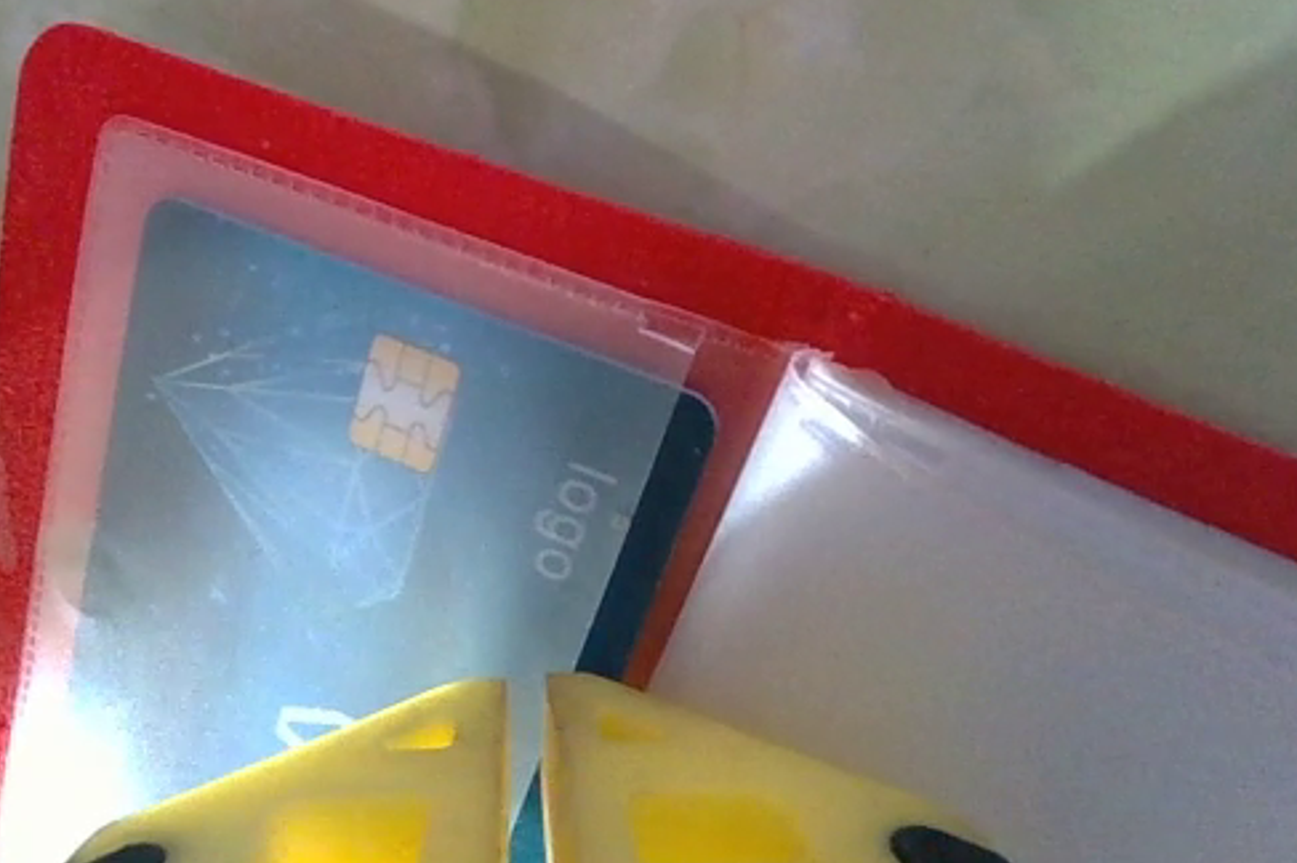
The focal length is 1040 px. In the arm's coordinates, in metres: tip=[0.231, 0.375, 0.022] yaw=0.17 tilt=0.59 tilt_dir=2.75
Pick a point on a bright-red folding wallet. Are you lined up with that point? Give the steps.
Bright-red folding wallet: pixel (30, 483)
Where the gripper would land: (574, 683)
Error right in the image ≈ -0.055 m
Error up in the image ≈ 0.018 m
Image right, in the arm's axes = (cos(yaw), sin(yaw)) = (cos(0.17), sin(0.17)) = (0.986, 0.169)
Image up, in the arm's axes = (-sin(yaw), cos(yaw)) = (-0.169, 0.986)
Move = error right × image right + error up × image up = -0.055 × (0.986, 0.169) + 0.018 × (-0.169, 0.986) = (-0.057, 0.008) m
Goal = tip + move = (0.231, 0.375) + (-0.057, 0.008) = (0.174, 0.383) m
Length of the move = √((-0.057)² + 0.008²) = 0.058 m
Lined up (within 0.02 m)? 0.058 ≥ 0.02, so no
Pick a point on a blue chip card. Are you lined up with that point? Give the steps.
Blue chip card: pixel (424, 483)
Where the gripper would land: (574, 683)
Error right in the image ≈ -0.007 m
Error up in the image ≈ 0.023 m
Image right, in the arm's axes = (cos(yaw), sin(yaw)) = (cos(0.17), sin(0.17)) = (0.986, 0.169)
Image up, in the arm's axes = (-sin(yaw), cos(yaw)) = (-0.169, 0.986)
Move = error right × image right + error up × image up = -0.007 × (0.986, 0.169) + 0.023 × (-0.169, 0.986) = (-0.011, 0.021) m
Goal = tip + move = (0.231, 0.375) + (-0.011, 0.021) = (0.220, 0.396) m
Length of the move = √((-0.011)² + 0.021²) = 0.024 m
Lined up (within 0.02 m)? 0.024 ≥ 0.02, so no
